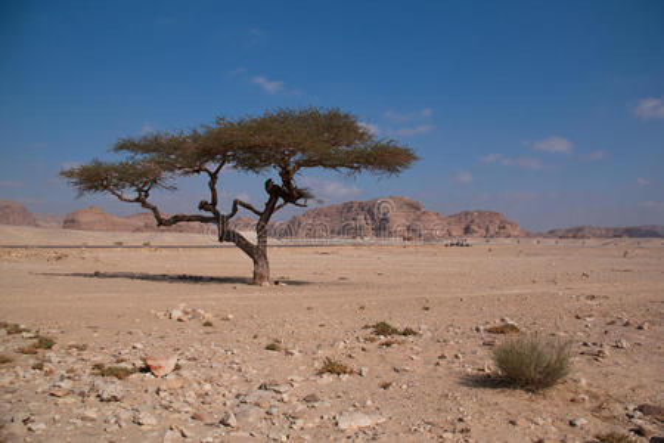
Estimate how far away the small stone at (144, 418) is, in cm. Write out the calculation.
Opposite edges: (133, 419), (157, 420)
Actual size: about 25.2 cm
Apparent size = sqrt((157 - 133)^2 + (420 - 419)^2) = 24 px
Focal length: about 490 px
Distance = focal length * actual size / apparent size = 490 * 25.2 / 24 = 514.5 cm
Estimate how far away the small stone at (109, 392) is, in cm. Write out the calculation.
Opposite edges: (95, 391), (124, 391)
Actual size: about 33.5 cm
Apparent size = 124 - 95 = 29 px
Distance = focal length * actual size / apparent size = 490 * 33.5 / 29 = 566.0 cm
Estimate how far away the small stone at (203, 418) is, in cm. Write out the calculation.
Opposite edges: (192, 413), (215, 421)
Actual size: about 26.4 cm
Apparent size = sqrt((215 - 192)^2 + (421 - 413)^2) = 24 px
Distance = focal length * actual size / apparent size = 490 * 26.4 / 24 = 539.0 cm
